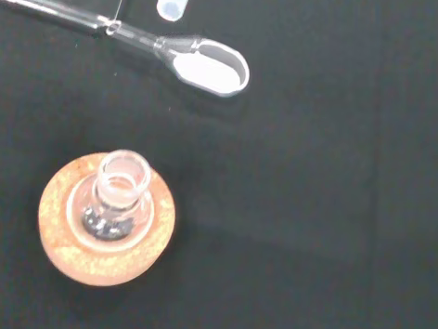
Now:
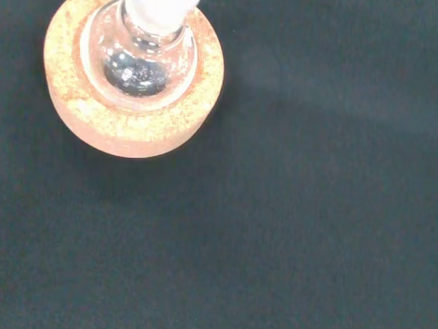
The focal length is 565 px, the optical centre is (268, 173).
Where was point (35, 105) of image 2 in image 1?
[30, 248]
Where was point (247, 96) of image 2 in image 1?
[194, 232]
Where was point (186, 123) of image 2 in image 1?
[144, 260]
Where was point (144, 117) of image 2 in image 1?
[112, 257]
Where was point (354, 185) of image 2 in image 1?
[279, 301]
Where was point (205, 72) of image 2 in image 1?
[160, 221]
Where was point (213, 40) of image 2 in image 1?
[167, 196]
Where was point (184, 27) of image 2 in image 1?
[141, 196]
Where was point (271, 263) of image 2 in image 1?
out of view
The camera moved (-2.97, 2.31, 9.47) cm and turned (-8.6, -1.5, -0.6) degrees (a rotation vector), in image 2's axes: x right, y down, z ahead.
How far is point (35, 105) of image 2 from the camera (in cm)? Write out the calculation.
Same point in image 1: (30, 248)
Lens distortion: small
Without the rotation = (30, 248) rotated by (8.6, 1.5, 0.6) degrees = (49, 160)
Disparity in y = 160 − 105 = 55 px
Pixels from centre = 160 − 173 = -13 px
Depth = (focal length × move down − pixels from centre × move ahead) / disparity = (565 × 2.31 − (-13) × 9.47) / 55 = (1305.15 − (-123.11)) / 55 = 1428.26 / 55 = 26.0 cm
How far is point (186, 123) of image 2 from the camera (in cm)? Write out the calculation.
Same point in image 1: (144, 260)
Lens distortion: small
Without the rotation = (144, 260) rotated by (8.6, 1.5, 0.6) degrees = (160, 173)
Disparity in y = 173 − 123 = 50 px
Pixels from centre = 173 − 173 = 0 px
Depth = (focal length × move down − pixels from centre × move ahead) / disparity = (565 × 2.31 − 0 × 9.47) / 50 = (1305.15 − 0) / 50 = 1305.15 / 50 = 26.1 cm
